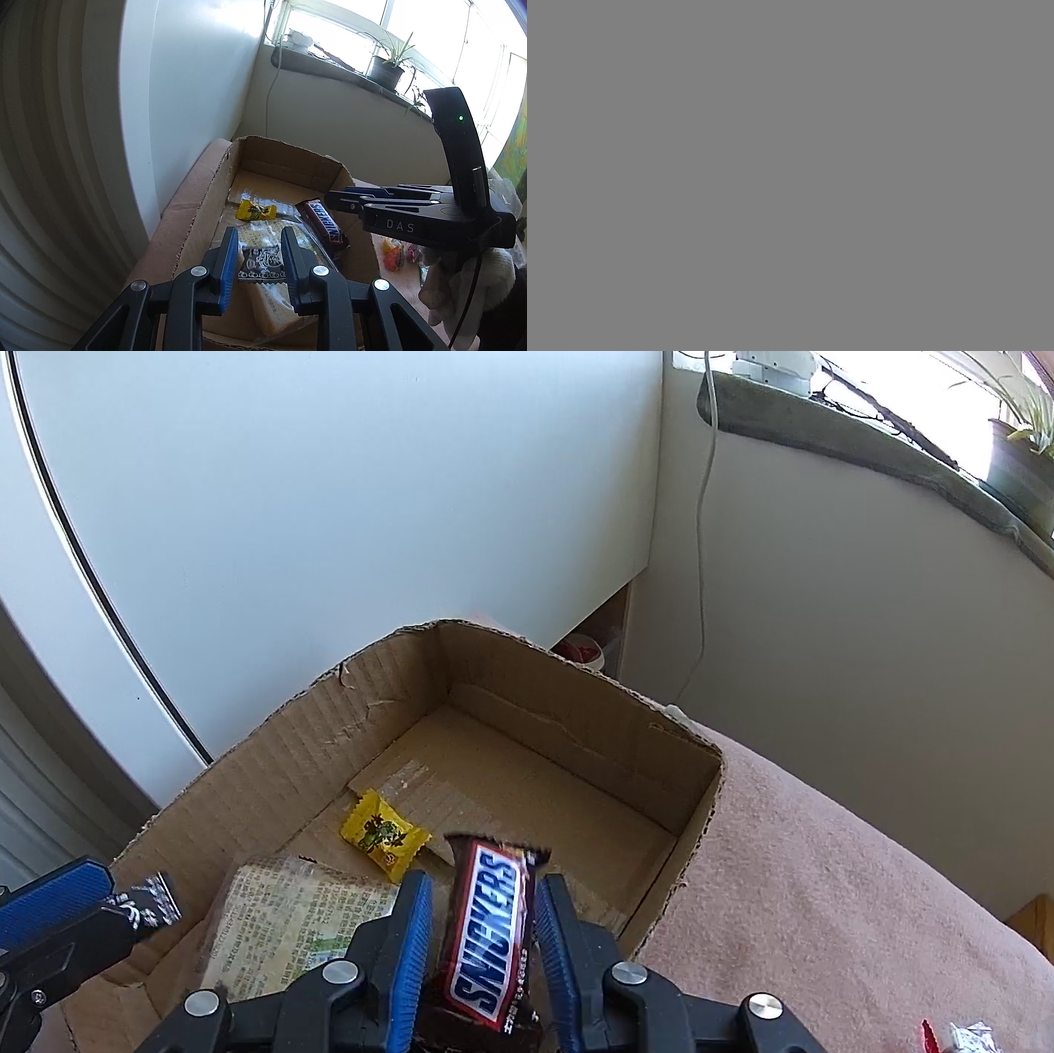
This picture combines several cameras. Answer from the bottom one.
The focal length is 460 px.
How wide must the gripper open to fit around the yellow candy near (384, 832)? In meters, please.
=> 0.024m
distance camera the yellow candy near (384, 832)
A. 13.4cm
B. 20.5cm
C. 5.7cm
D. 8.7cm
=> B.
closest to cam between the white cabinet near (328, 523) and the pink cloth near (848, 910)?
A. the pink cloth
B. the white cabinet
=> A.
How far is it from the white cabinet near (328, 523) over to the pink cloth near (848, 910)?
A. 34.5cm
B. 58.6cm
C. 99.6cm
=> A.
